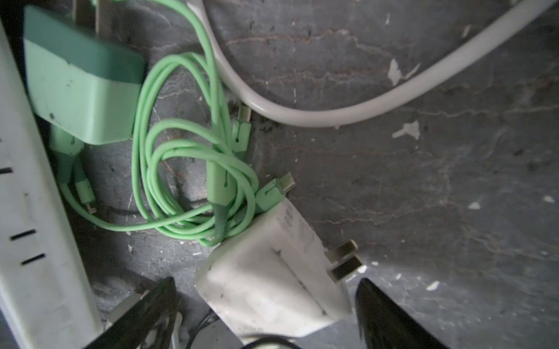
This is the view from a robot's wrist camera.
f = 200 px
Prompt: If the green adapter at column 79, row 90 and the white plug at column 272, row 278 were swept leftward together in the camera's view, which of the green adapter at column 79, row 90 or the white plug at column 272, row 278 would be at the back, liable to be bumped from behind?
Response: the white plug

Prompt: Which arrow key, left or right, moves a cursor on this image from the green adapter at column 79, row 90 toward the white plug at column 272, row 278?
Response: right

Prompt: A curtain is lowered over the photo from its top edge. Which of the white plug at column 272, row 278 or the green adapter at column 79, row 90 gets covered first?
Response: the green adapter

